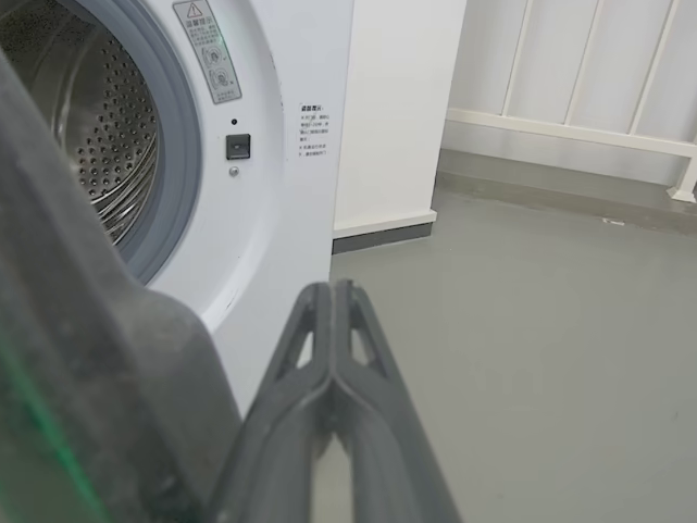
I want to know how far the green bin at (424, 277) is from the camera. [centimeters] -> I'd need a view that shows the green bin, and this one doesn't.
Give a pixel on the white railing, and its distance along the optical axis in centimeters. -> (695, 150), 172.2cm
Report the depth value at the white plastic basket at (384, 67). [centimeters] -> There isn't a white plastic basket in this view.
